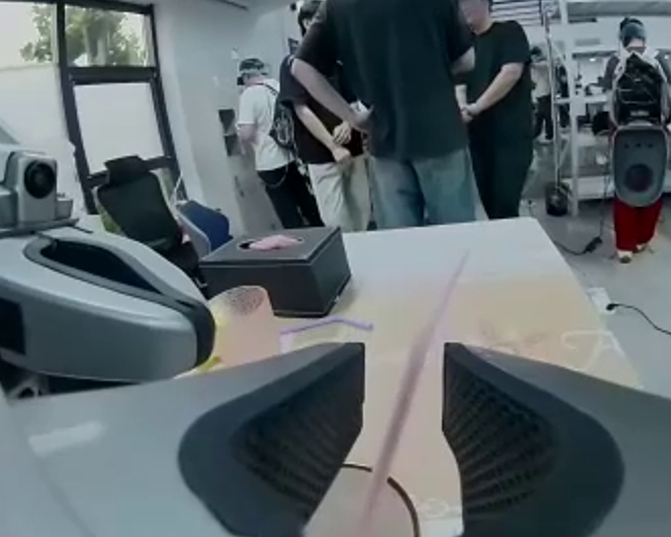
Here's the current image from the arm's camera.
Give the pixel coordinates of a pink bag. Not found.
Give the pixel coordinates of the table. x=519, y=309
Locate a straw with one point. x=412, y=373
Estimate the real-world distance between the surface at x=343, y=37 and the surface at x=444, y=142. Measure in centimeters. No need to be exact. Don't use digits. Fifty centimetres.
